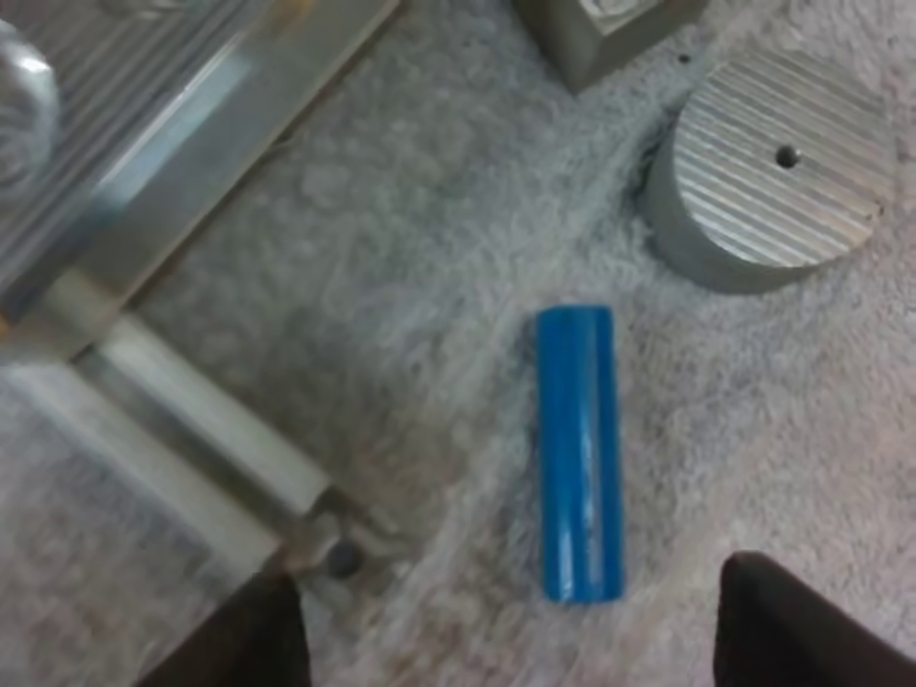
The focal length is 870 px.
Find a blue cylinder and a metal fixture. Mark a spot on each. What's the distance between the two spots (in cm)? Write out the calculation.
Blue cylinder: pixel (577, 385), depth ≈ 19.3 cm
Metal fixture: pixel (770, 178), depth ≈ 18.9 cm
Difference in the image plane ≈ 6.1 cm
Depth difference = 19.3 - 18.9 = 0.4 cm
Distance = √(difference in the image plane² + depth difference²) = √(6.1² + 0.4²) = 6.1 cm
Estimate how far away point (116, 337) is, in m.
0.182
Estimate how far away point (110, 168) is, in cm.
15.4
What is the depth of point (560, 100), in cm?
21.9
